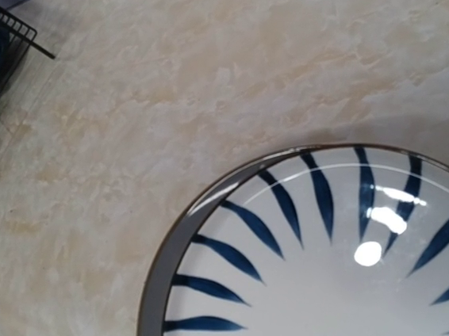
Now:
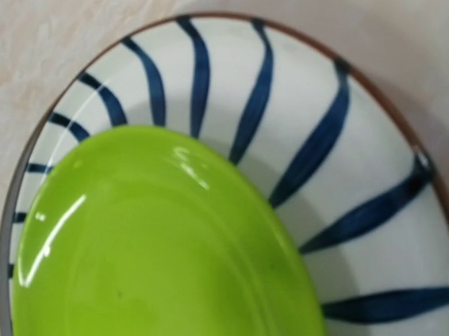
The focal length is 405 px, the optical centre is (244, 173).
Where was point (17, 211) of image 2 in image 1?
[197, 233]
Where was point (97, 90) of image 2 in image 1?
[313, 169]
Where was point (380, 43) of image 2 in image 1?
out of view
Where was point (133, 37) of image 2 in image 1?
[365, 148]
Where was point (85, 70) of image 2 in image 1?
[309, 152]
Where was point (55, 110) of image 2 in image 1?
[268, 169]
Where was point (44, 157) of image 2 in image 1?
[240, 199]
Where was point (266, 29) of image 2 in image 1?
out of view
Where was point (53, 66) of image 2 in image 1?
[232, 111]
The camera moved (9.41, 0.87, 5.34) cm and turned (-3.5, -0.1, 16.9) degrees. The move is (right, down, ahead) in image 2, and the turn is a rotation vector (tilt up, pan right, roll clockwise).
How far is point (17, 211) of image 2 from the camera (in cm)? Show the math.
Same point in image 1: (197, 233)
Lens distortion: too large to triangulate
Estimated depth ≈ 18.3 cm
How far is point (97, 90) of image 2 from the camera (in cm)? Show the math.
Same point in image 1: (313, 169)
Lens distortion: too large to triangulate
Estimated depth ≈ 16.2 cm
